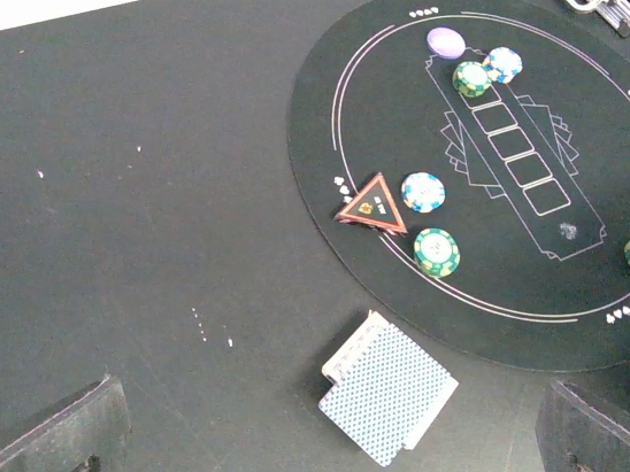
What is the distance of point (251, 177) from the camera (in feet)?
1.416

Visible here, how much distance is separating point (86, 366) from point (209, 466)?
120mm

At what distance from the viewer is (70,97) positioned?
44.4 centimetres

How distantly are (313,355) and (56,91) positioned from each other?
0.352 meters

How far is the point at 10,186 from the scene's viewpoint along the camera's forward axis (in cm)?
39.8

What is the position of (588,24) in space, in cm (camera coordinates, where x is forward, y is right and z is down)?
(59.7, 36.6, -28.3)

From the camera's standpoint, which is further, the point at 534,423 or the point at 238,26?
the point at 238,26

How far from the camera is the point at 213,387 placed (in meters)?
0.348

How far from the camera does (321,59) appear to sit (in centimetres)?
50.5

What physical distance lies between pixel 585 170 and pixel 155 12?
1.649 ft

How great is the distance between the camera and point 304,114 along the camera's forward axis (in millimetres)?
469

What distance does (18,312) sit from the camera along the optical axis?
13.94 inches

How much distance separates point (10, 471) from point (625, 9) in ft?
2.472

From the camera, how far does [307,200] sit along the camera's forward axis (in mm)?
427

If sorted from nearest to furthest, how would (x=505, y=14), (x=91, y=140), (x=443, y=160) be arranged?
(x=91, y=140), (x=443, y=160), (x=505, y=14)

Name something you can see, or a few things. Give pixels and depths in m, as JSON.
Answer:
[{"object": "green chip", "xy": [437, 252], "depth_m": 0.401}, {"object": "purple disc", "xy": [446, 44], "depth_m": 0.538}, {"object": "blue-white chip", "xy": [423, 192], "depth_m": 0.435}]

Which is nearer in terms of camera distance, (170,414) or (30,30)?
(170,414)

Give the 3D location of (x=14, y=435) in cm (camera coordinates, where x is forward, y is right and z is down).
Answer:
(6.8, -4.6, 3.0)
